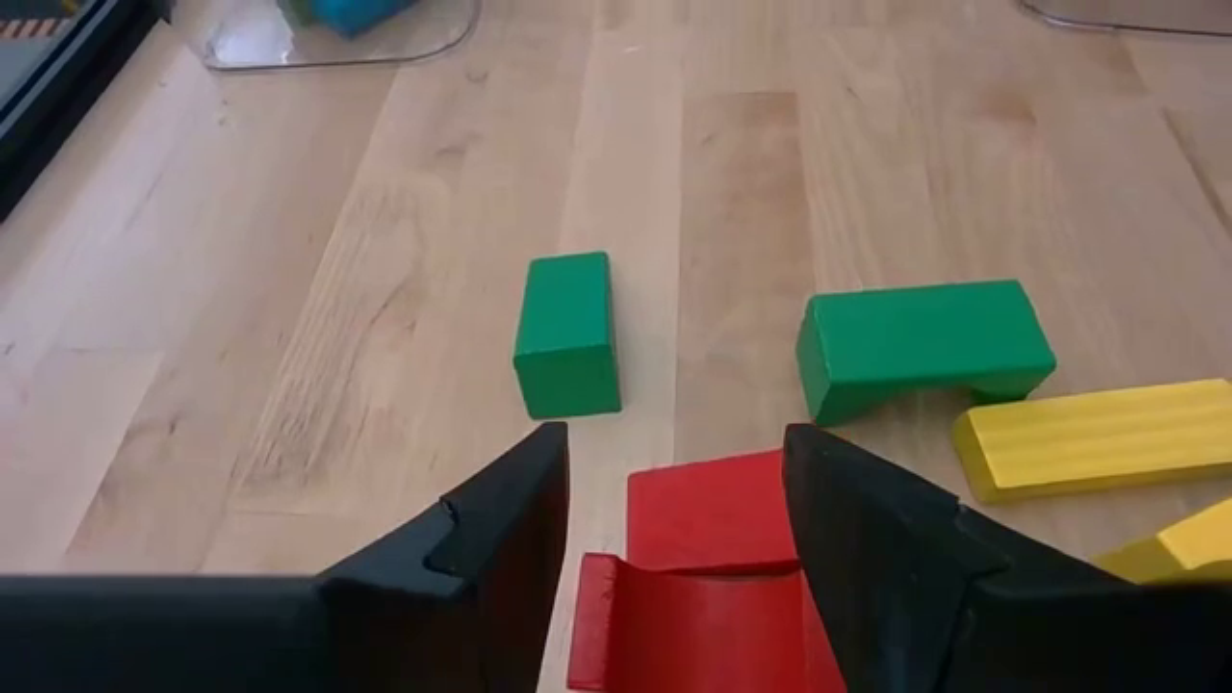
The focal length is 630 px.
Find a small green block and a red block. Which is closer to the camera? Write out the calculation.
Small green block: at (568, 333), depth ≈ 18.9 cm
Red block: at (711, 576), depth ≈ 16.3 cm
Depths: 16.3 < 18.9
Answer: red block
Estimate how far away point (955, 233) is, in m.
0.22
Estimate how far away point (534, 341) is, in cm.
18.7
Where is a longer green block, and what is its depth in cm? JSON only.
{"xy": [924, 347], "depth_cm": 16.9}
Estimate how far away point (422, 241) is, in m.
0.24
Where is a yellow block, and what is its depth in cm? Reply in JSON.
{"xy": [1098, 434], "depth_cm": 16.7}
